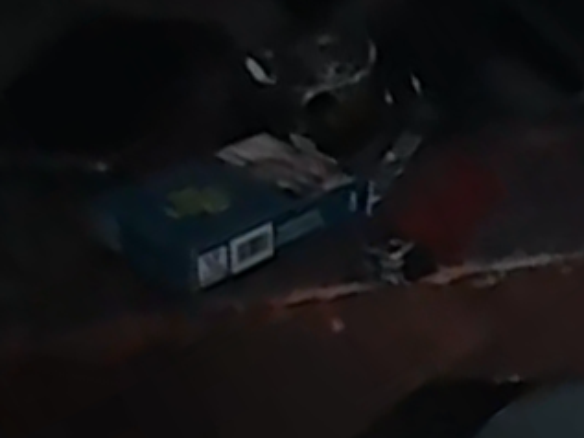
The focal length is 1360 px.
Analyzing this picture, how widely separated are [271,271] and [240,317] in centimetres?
1.9

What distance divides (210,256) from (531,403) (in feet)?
0.643

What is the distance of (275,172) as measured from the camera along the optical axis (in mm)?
487

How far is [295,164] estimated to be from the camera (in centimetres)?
48.7

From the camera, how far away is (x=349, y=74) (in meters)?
0.532

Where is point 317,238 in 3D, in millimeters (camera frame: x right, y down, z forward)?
(9, 7, 472)

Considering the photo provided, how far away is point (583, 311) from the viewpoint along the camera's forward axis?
495 mm

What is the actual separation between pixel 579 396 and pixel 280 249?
171 millimetres

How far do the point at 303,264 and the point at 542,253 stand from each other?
0.084 m

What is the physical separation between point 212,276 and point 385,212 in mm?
77

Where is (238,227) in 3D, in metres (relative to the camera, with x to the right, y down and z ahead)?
(-0.018, 0.003, 0.454)

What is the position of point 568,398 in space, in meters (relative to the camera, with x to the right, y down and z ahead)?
(0.114, 0.074, 0.569)

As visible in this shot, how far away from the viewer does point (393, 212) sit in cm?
49.4

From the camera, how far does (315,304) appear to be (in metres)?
0.455

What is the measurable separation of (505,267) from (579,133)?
94 mm

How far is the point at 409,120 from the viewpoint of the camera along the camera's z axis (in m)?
0.545

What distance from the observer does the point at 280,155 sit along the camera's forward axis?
50.3 cm

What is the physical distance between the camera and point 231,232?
451 mm
